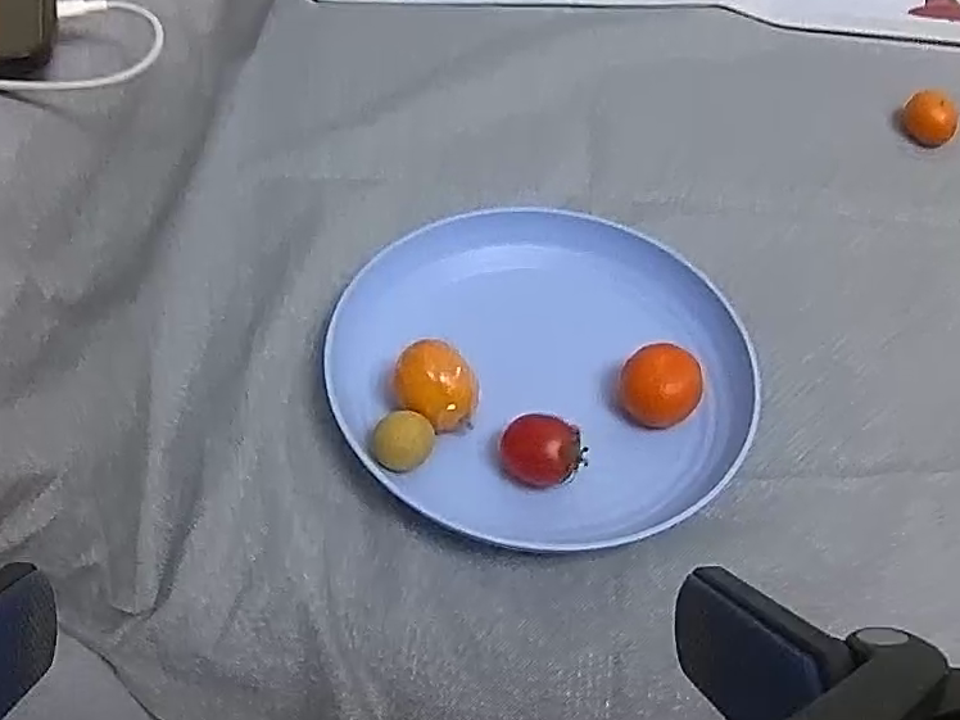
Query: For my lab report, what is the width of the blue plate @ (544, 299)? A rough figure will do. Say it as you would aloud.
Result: One hundred ninety-three millimetres
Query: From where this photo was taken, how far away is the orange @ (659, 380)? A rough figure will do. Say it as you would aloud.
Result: Four hundred millimetres
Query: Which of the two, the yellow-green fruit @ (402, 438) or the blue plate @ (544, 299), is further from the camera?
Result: The blue plate
